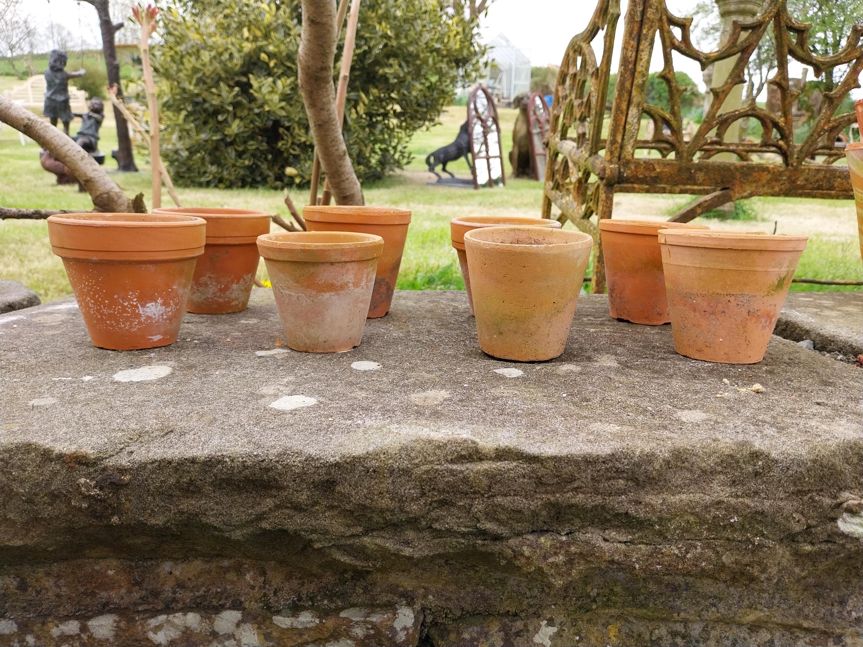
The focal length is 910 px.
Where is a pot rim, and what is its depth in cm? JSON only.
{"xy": [125, 220], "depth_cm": 82.2}
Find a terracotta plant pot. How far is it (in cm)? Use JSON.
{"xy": [129, 273], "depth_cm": 79.6}
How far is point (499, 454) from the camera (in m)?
0.698
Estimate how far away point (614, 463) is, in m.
0.698
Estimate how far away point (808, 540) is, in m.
0.722
